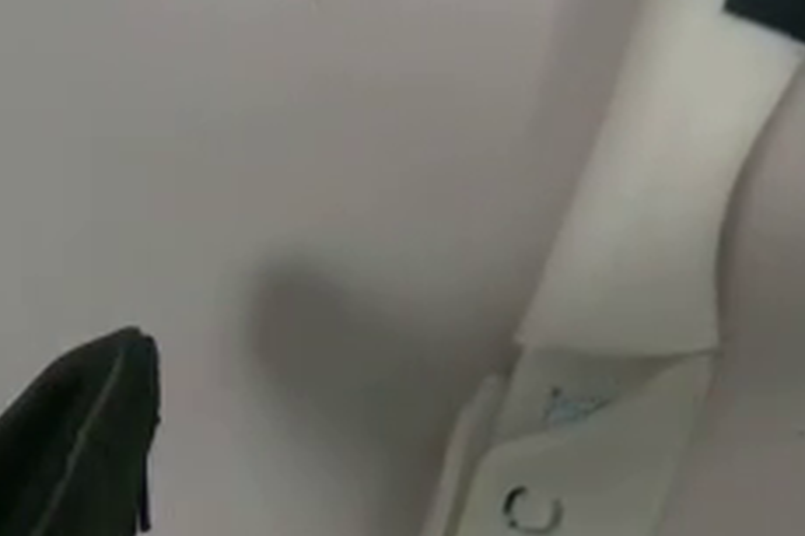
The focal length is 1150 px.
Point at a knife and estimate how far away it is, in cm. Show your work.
Position in the image: (568, 439)
Endpoints: (519, 339), (698, 411)
Apparent size = √((698 - 519)² + (411 - 339)²) = 193 px
Physical size ≈ 2.4 cm
Distance from the camera = focal length × physical size / apparent size = 1150 × 2.4 / 193 = 14.3 cm
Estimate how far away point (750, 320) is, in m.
0.150
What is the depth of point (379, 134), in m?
0.147
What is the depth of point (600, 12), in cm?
14.3
